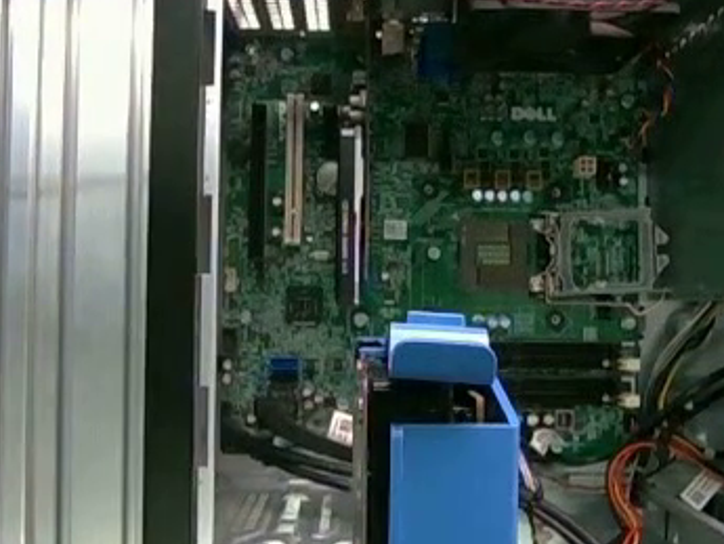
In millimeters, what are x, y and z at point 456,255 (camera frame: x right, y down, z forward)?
(55, -10, 484)

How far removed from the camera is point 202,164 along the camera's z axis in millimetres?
332

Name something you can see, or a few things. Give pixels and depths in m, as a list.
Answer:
- motherboard [477,213]: 0.485 m
- disk [452,484]: 0.124 m

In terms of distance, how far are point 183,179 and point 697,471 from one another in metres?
0.315

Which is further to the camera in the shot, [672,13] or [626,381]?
[626,381]

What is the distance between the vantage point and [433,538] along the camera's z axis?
0.406 ft

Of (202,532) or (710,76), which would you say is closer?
(202,532)

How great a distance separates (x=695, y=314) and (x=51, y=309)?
37.9cm

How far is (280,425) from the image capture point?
41.4cm

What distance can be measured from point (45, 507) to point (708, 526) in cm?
36.5

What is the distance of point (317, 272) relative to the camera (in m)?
0.482

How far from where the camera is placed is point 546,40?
0.401 metres

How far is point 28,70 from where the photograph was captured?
0.505 m

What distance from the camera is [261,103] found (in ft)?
1.576

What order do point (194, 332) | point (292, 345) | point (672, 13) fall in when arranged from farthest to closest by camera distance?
point (292, 345) → point (672, 13) → point (194, 332)

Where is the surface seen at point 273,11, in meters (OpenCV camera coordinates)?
(-0.048, -0.140, 0.451)

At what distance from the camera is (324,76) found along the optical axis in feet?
1.595

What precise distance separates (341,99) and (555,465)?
0.804ft
